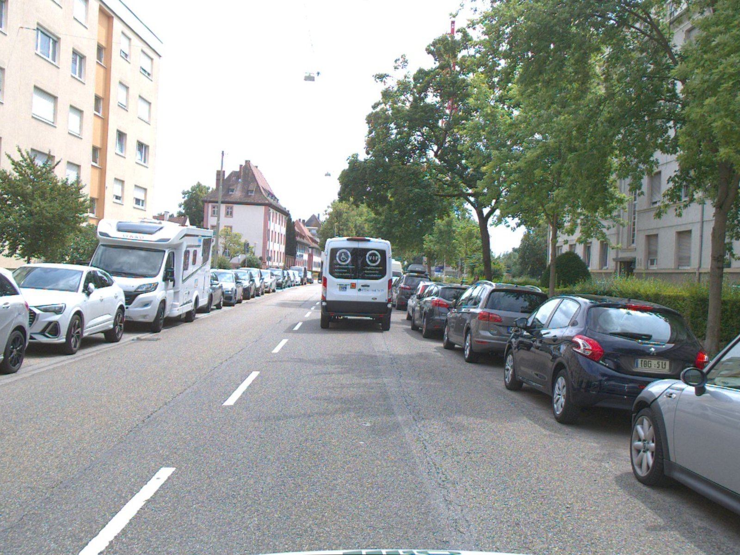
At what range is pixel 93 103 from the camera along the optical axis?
40.5m

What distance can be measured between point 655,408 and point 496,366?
807 centimetres

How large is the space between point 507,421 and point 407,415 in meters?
1.13

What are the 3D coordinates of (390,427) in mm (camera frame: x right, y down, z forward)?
(202, 1434, 7512)

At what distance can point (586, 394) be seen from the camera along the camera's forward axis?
326 inches

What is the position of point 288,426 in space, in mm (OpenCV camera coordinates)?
(-816, 1434, 7524)

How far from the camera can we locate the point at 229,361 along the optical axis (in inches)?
515

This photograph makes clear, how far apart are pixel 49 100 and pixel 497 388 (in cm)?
3153

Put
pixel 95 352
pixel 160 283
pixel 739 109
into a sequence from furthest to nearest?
pixel 160 283, pixel 95 352, pixel 739 109

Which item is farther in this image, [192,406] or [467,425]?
[192,406]

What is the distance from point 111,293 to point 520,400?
9.38 metres

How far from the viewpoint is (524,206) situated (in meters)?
26.2

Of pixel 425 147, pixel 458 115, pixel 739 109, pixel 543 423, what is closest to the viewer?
pixel 543 423

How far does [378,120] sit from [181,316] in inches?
774

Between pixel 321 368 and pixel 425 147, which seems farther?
pixel 425 147

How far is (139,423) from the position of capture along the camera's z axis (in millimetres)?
7677

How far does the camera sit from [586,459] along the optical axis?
674cm

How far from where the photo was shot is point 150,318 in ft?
60.4

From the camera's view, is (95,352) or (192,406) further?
(95,352)

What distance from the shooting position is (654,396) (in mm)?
6192

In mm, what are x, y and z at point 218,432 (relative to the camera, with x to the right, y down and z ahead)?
(-1480, 1440, 7257)

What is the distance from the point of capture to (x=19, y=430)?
7296mm

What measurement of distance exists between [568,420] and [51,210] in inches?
899
